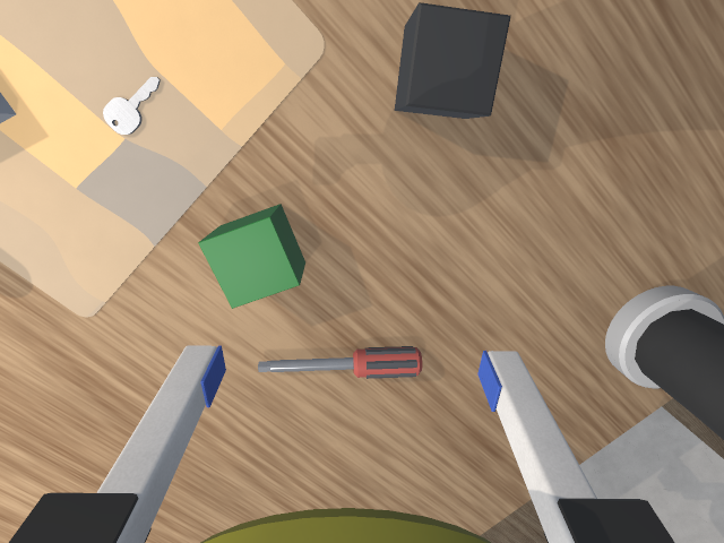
If I'm looking through this camera, how far away is the cube near [255, 256]? Roughly is fine. Answer in a sentence. -> The cube near [255, 256] has a depth from the camera of 246 millimeters.
Depth estimate for the spot at pixel [326, 147], please. Roughly is fine. Answer in a sentence. -> The estimated depth of the spot at pixel [326, 147] from the camera is 273 millimeters.
Depth-wise, the key near [129, 109] or the spot at pixel [513, 294]: which comes first? Answer in a sentence. -> Of the key near [129, 109] and the spot at pixel [513, 294], the lower depth value goes to the key near [129, 109].
How far off is the screwdriver near [362, 363] from whoever took this picture? Roughly is fine. Answer in a sentence. -> Measured from the camera, the screwdriver near [362, 363] is 308 millimeters away.
depth check: the spot at pixel [259, 483] beyond the spot at pixel [318, 153]? Answer yes or no. -> Yes.
Is the spot at pixel [217, 258] out past 500 millimeters from the camera? Answer yes or no. -> No.
What distance separates the spot at pixel [518, 77] from the camera? Roughly is fine. Answer in a sentence. -> The distance from the camera to the spot at pixel [518, 77] comes out to 264 millimeters.
